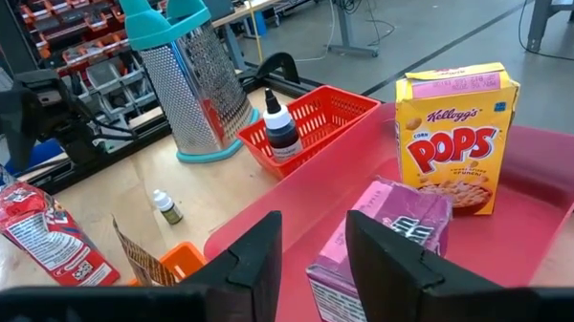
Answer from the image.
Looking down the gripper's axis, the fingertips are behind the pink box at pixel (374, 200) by 5cm.
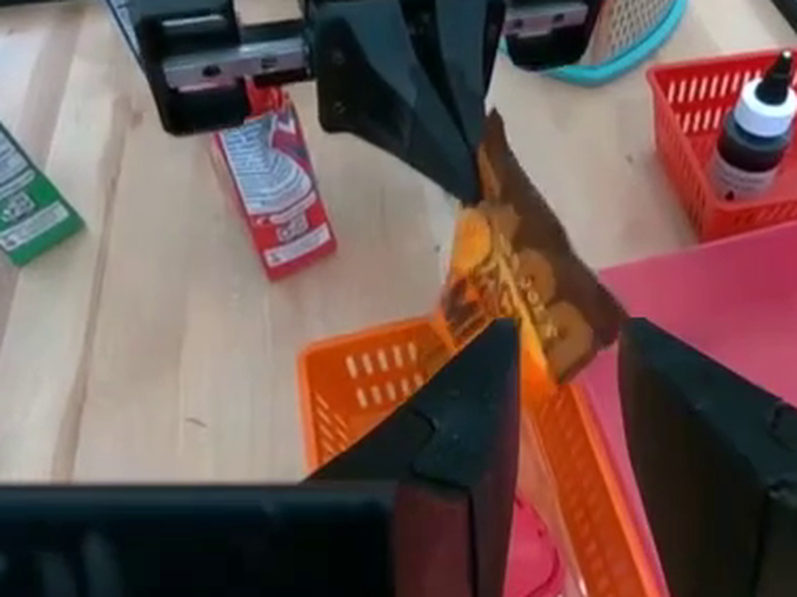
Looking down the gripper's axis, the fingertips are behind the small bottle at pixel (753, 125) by 23cm.
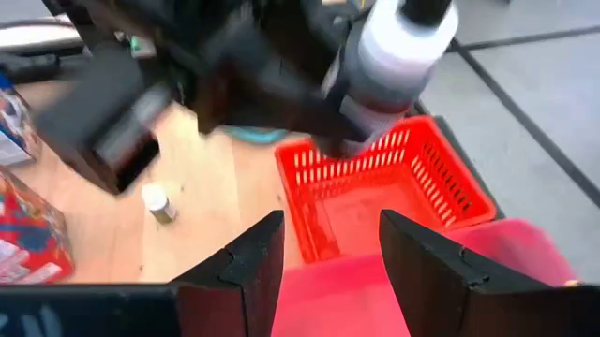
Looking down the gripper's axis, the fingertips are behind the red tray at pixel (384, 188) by 19cm.
